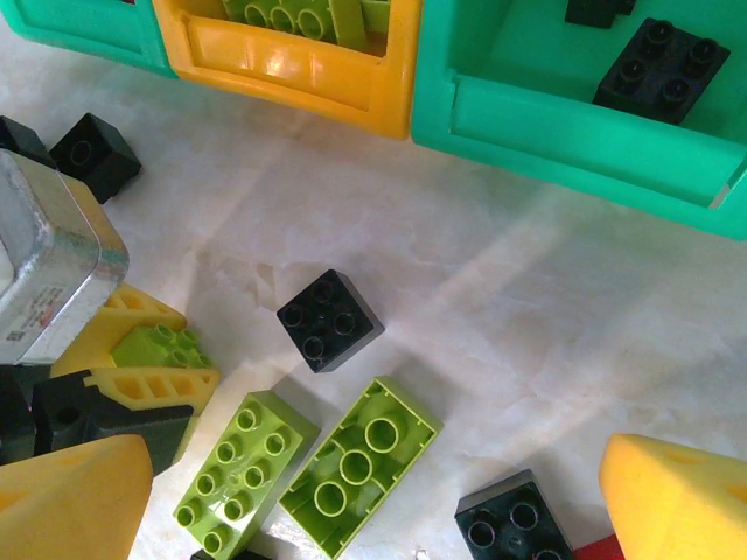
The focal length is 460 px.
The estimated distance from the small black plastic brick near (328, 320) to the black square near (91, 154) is 6.1 in.
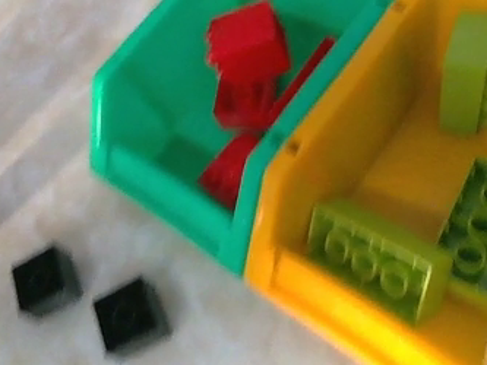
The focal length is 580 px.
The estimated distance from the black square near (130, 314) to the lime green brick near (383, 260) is 5.2 in.
